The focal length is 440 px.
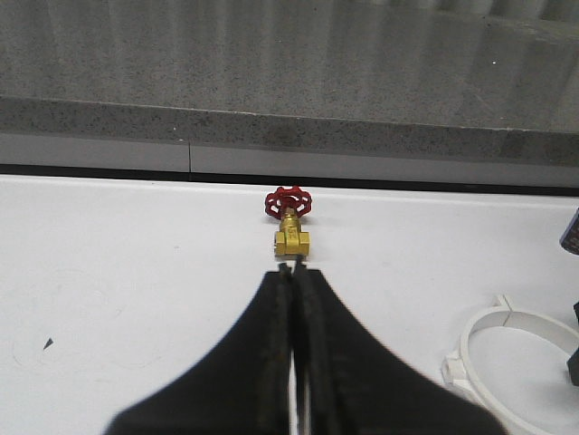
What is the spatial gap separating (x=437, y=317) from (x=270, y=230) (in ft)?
0.624

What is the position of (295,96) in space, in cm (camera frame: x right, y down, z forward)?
(0.6, -12.4, 54.4)

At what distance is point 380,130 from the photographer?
1.677 feet

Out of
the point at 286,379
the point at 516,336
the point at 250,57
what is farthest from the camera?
the point at 250,57

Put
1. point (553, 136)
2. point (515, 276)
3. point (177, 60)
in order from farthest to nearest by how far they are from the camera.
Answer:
point (177, 60), point (553, 136), point (515, 276)

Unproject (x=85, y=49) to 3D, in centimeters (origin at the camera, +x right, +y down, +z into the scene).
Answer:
(-27.7, -19.9, 60.4)

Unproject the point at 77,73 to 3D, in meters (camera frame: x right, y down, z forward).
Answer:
(-0.255, -0.147, 0.535)

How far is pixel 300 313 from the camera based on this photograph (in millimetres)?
101

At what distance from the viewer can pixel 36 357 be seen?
339mm

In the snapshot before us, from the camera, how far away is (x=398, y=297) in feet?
1.390

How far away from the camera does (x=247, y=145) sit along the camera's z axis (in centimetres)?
52.1

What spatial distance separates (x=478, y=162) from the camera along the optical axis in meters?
0.562

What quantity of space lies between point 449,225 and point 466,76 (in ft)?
0.872

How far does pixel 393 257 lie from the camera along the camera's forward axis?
46.9 cm

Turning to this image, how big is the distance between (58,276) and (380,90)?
432 millimetres

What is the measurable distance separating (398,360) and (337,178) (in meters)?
0.498

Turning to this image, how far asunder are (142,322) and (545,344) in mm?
351

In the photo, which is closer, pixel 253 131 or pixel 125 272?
pixel 125 272

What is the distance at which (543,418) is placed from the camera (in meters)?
0.337

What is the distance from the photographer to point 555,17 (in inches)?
42.79

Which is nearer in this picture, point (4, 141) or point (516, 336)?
point (516, 336)

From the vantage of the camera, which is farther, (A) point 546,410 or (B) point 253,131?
(B) point 253,131

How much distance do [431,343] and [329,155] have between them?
24.9 centimetres
